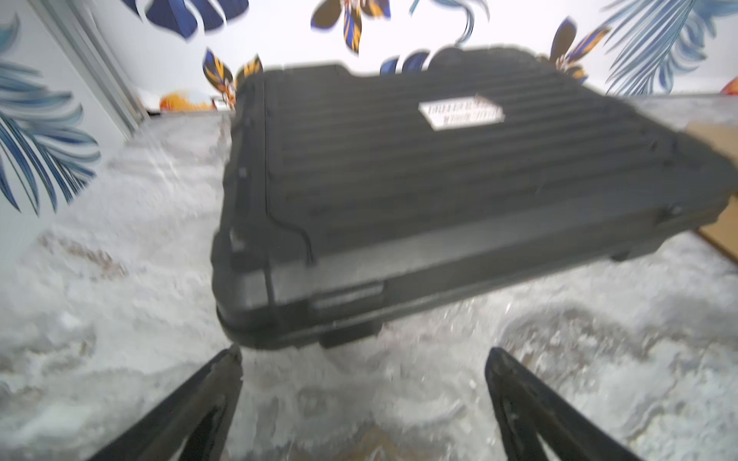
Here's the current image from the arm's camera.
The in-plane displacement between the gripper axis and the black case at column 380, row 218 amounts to 1.0cm right and 2.2cm up.
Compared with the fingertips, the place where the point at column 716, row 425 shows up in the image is lower.
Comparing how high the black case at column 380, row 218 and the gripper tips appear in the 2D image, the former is higher.
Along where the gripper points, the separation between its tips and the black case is 6.9cm.
